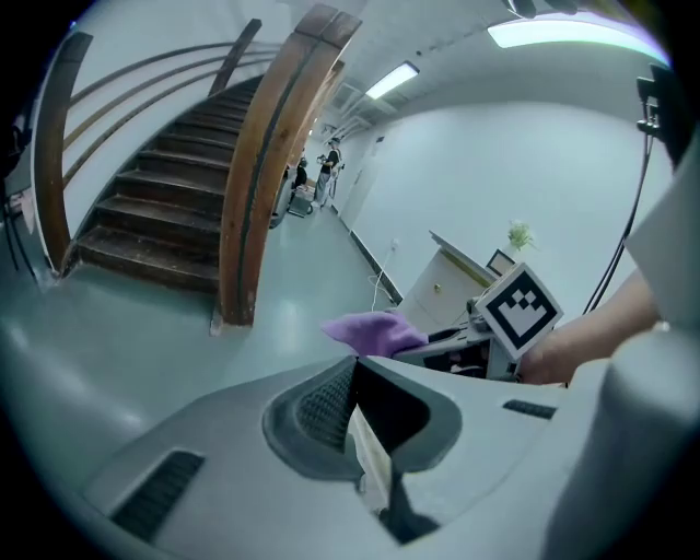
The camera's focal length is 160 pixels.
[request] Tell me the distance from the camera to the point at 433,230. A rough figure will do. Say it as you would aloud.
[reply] One hundred thirty-five centimetres
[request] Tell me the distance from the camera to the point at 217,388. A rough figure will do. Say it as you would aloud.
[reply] Forty-six centimetres
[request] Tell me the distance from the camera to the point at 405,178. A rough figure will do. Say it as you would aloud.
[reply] One hundred eighty-two centimetres
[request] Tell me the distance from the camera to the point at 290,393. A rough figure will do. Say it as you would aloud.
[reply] Six centimetres
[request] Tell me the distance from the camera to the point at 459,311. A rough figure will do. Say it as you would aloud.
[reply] Fifty-six centimetres
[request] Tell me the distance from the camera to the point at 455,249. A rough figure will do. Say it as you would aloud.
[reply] Fifty centimetres
